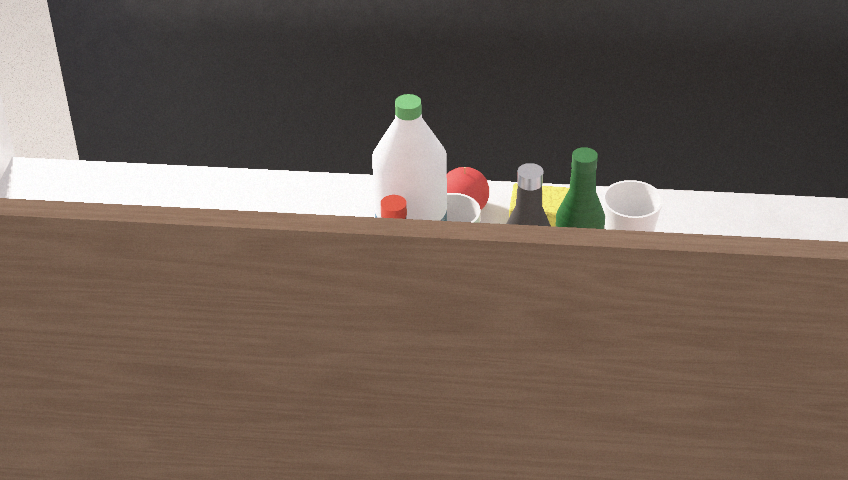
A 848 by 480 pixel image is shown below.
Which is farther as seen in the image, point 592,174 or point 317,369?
point 592,174

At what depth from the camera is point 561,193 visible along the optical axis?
203.3 cm

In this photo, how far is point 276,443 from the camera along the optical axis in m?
1.26

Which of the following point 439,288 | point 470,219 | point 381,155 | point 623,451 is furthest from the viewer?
point 470,219

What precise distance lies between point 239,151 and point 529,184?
2.855 ft

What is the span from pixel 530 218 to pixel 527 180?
0.181ft

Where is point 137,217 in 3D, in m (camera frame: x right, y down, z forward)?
(-0.213, -0.017, 1.121)

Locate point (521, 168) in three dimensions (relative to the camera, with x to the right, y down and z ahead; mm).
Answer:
(114, -84, 1759)

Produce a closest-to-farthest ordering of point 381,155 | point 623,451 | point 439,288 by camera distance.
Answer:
point 439,288 → point 623,451 → point 381,155

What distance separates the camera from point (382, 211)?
1.71 metres

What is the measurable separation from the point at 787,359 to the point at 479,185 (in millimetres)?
917

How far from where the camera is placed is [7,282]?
46.07 inches

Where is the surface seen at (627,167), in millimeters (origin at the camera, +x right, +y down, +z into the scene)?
(331, -118, 2445)

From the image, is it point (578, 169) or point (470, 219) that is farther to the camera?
point (470, 219)

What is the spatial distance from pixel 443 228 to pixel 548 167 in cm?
137.2

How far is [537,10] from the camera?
2271 millimetres

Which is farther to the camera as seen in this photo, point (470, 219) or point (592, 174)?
point (470, 219)

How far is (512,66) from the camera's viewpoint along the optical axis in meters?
2.34

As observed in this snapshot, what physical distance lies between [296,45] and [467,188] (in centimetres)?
48.6

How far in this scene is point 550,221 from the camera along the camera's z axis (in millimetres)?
2010

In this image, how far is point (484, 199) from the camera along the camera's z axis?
2.03m

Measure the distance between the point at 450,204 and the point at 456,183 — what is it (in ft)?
0.25

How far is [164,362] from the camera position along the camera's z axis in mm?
1211
